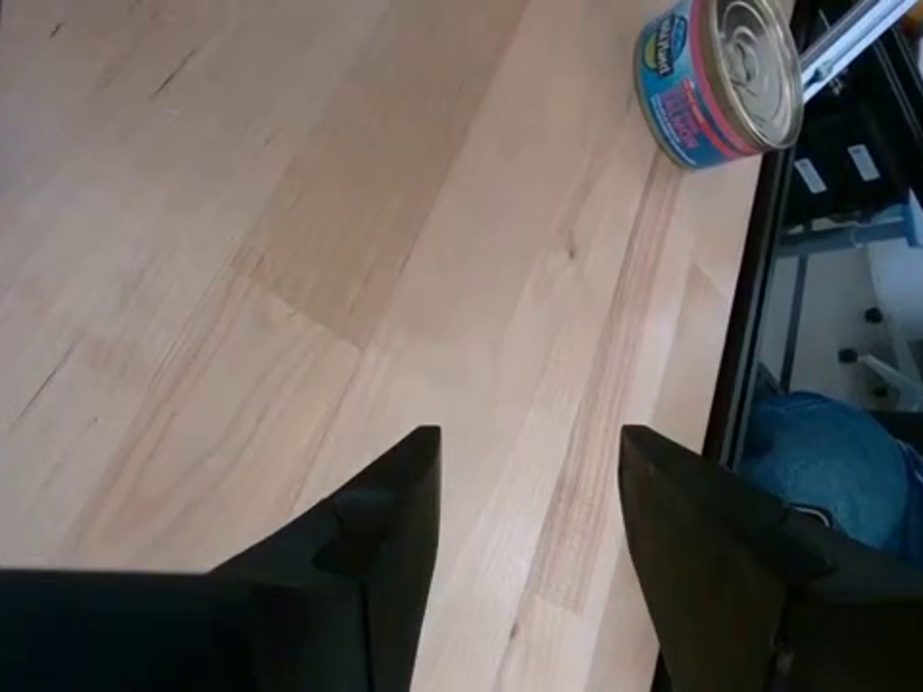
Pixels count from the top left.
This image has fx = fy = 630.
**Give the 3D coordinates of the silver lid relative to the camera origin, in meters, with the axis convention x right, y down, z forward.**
(0.138, -0.138, 0.289)

